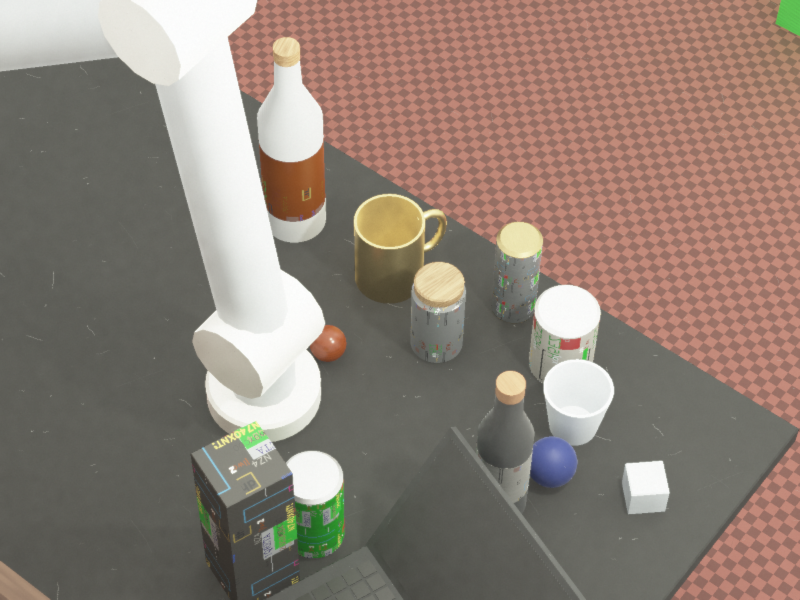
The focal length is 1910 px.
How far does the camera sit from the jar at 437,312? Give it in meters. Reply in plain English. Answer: Somewhere near 2.1m.
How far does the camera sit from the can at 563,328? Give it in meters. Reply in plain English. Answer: Somewhere near 2.1m.
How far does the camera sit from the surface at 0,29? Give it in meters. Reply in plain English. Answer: Somewhere near 1.9m.
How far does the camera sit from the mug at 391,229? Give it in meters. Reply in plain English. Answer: Somewhere near 2.3m.
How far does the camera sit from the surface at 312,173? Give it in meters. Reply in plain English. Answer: Somewhere near 2.3m.
